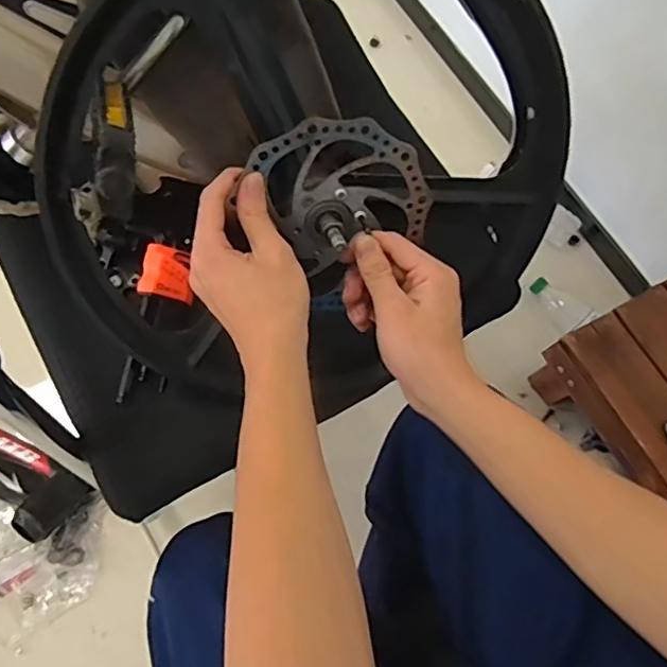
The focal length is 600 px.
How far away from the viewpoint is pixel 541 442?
37.8cm

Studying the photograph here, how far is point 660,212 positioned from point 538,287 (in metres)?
0.227

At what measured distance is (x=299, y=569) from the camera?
28.7 centimetres

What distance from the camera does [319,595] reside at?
11.18 inches

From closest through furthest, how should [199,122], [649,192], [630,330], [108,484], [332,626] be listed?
[332,626]
[199,122]
[108,484]
[630,330]
[649,192]

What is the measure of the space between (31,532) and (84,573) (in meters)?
0.112

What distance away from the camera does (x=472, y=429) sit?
394 mm

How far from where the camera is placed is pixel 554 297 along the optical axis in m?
1.093

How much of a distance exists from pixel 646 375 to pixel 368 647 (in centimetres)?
75.5

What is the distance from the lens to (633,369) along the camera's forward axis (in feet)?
2.964

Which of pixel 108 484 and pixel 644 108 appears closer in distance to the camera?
pixel 108 484

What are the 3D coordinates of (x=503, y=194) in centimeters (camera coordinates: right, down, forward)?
(14.1, -11.8, 51.4)

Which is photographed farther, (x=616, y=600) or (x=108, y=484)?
(x=108, y=484)

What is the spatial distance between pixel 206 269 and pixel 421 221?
6.67 inches

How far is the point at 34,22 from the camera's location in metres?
0.410

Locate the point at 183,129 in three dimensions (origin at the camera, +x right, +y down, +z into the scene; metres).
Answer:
(-0.123, -0.167, 0.473)

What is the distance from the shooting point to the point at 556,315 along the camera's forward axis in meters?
1.102

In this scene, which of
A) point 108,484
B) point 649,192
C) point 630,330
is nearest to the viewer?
point 108,484

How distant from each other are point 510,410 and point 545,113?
23.8 cm

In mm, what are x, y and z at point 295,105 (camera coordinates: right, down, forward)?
(-29, -169, 434)

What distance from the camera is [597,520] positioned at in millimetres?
357

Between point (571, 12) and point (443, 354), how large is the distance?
2.830ft

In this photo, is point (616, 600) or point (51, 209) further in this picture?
point (51, 209)
